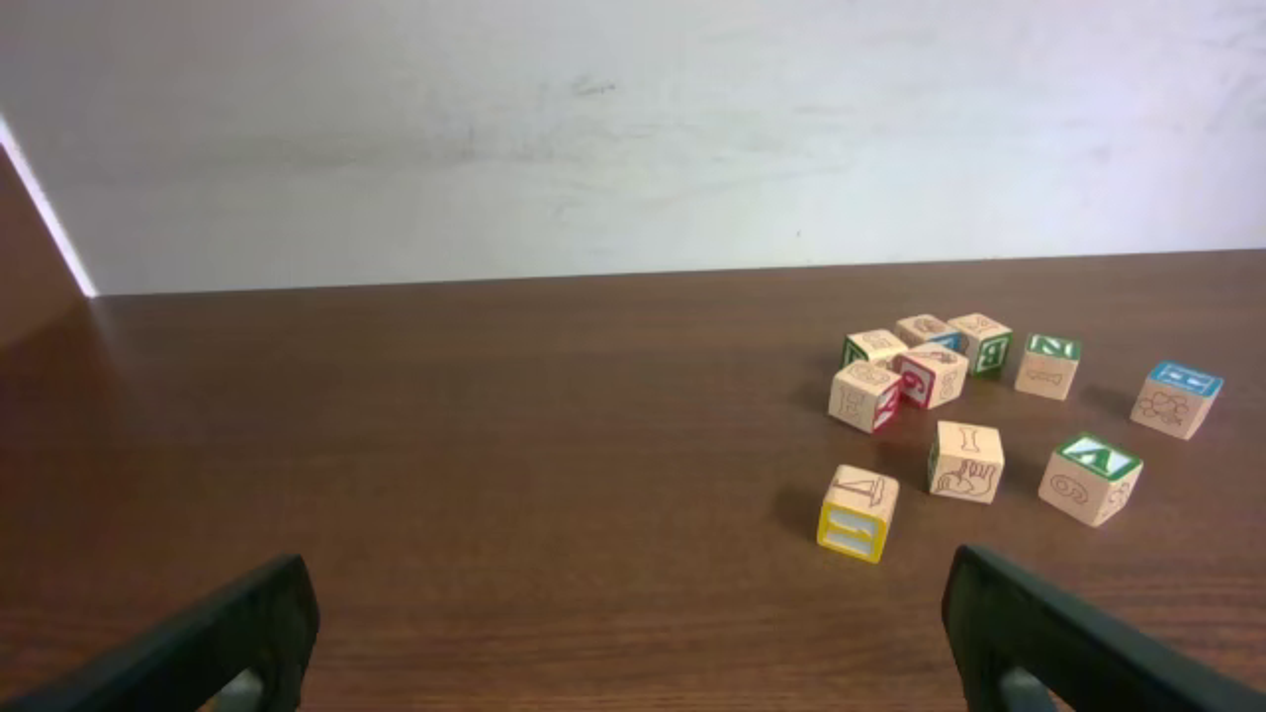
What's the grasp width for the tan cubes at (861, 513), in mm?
31

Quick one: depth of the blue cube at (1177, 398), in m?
0.377

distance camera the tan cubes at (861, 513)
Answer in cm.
30.3

